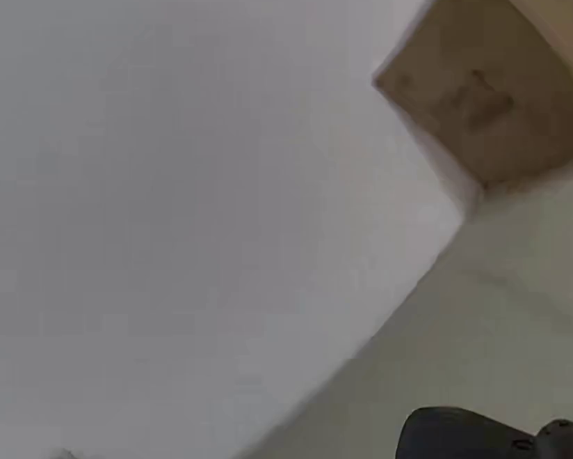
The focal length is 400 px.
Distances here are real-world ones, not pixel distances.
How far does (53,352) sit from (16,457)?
44.6 cm

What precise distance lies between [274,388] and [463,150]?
90.1 cm

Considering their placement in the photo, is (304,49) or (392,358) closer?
(392,358)

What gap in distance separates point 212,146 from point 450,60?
2.298 feet

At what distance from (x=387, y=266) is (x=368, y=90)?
0.541m

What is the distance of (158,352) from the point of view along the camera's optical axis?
1.068m

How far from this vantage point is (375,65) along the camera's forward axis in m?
1.221

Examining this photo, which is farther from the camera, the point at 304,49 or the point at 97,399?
the point at 304,49

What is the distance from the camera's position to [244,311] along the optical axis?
3.642ft

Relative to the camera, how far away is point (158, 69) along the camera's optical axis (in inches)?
44.33

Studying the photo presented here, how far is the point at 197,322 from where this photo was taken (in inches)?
42.92

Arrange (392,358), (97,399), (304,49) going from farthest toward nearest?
1. (304,49)
2. (97,399)
3. (392,358)

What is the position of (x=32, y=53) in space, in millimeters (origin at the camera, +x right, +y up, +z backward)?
(-839, 624, -1074)

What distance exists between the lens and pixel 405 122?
1220 millimetres

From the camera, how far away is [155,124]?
111.3cm

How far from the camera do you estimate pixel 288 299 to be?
1130 millimetres

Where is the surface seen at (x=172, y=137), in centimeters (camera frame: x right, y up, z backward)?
(-33.1, 27.5, -111.8)

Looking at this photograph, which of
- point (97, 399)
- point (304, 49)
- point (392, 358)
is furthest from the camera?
point (304, 49)

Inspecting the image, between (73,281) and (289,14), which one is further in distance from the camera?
(289,14)

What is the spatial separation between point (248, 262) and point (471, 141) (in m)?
0.741

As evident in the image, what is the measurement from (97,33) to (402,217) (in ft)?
3.758

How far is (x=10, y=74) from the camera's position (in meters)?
1.060

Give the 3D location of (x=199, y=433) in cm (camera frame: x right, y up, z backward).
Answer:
(-23.1, -61.3, -106.6)
